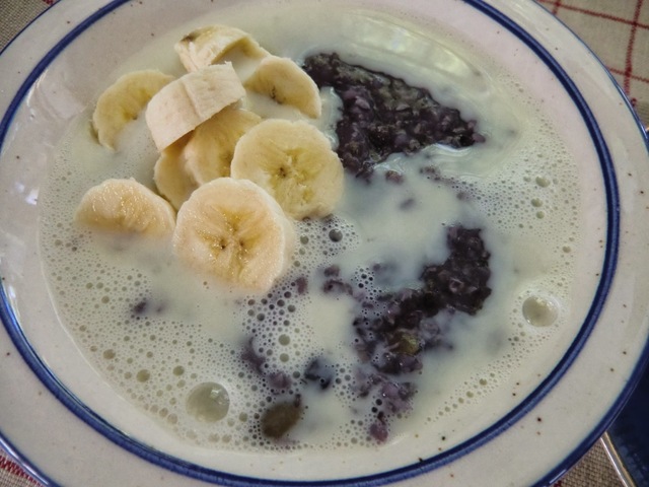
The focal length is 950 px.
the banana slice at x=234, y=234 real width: 3.2 centimeters.
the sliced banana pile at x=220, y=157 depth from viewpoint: 26.6 centimeters.
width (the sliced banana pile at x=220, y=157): 7.4 centimeters.
